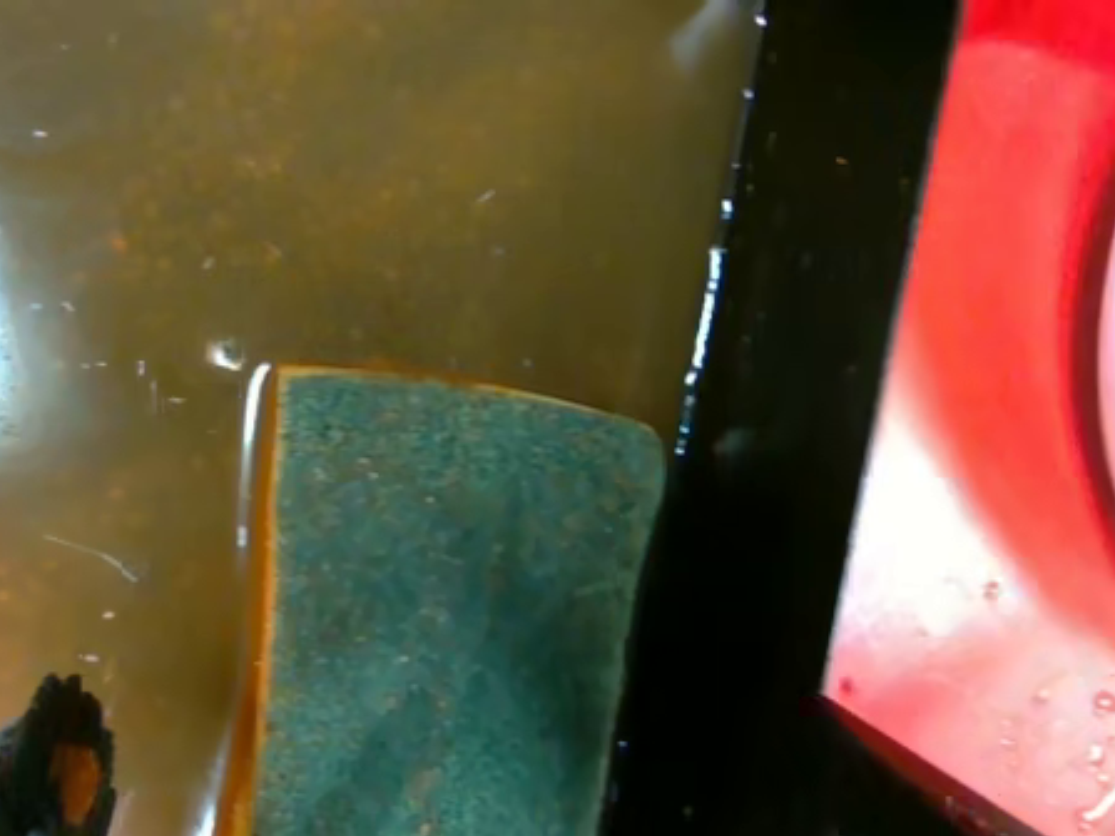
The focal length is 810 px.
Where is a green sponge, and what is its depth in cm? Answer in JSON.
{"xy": [466, 496], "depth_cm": 10.7}
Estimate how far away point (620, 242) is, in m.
0.14
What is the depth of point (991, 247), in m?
0.16
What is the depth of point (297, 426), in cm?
10.3
